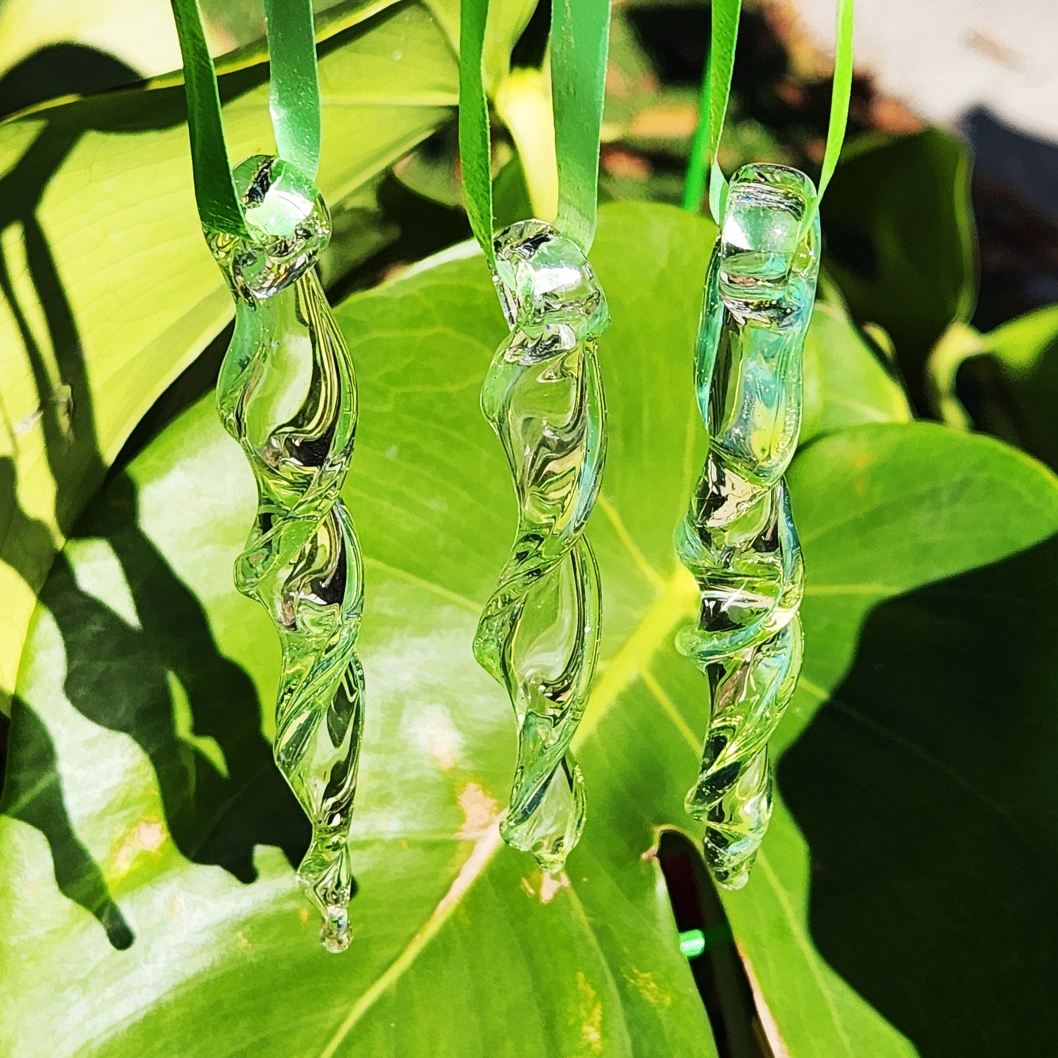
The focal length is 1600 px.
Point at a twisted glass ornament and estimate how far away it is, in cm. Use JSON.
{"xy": [302, 504], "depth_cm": 21.1}
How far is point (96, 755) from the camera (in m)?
0.265
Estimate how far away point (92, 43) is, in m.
0.303
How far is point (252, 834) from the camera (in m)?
0.273
